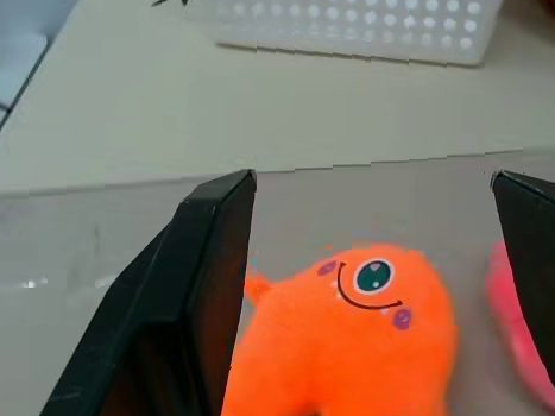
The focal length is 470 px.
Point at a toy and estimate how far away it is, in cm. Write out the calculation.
Position in the image: (349, 341)
Opposite edges: (245, 334), (456, 344)
Apparent size = sqrt((456 - 245)^2 + (344 - 334)^2) = 211 px
True size: about 8.8 cm
Depth = focal length * true size / apparent size = 470 * 8.8 / 211 = 19.6 cm
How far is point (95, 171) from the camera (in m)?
0.309
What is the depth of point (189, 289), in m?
0.062
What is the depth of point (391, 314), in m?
0.192
